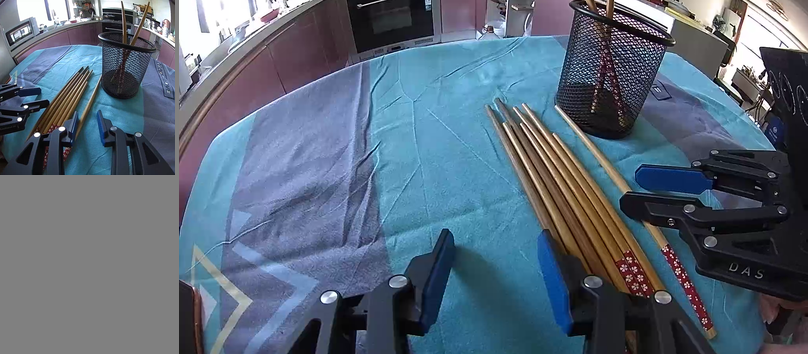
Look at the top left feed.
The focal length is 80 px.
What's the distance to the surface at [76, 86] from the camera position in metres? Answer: Approximately 0.166 metres
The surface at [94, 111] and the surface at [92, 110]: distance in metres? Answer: Approximately 0.005 metres
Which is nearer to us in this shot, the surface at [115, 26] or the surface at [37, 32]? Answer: The surface at [37, 32]
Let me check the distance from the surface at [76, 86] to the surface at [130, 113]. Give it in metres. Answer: Approximately 0.114 metres
